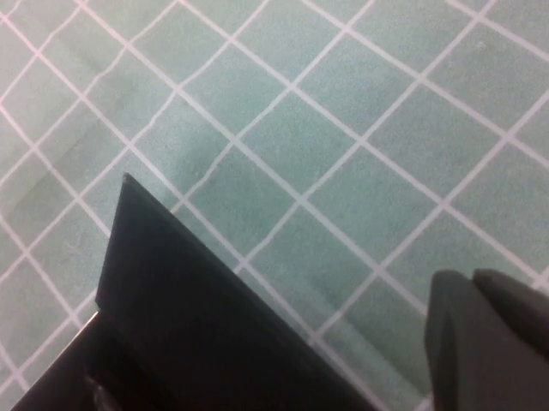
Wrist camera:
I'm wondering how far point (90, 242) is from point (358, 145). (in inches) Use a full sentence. The straight-line distance between point (358, 145) and point (90, 242) is 5.7 in.
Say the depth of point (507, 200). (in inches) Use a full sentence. In camera coordinates, point (507, 200) has a depth of 8.7 in.
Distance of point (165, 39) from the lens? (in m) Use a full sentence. The distance from the camera to point (165, 39) is 0.300 m.
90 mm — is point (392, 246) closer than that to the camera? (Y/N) N
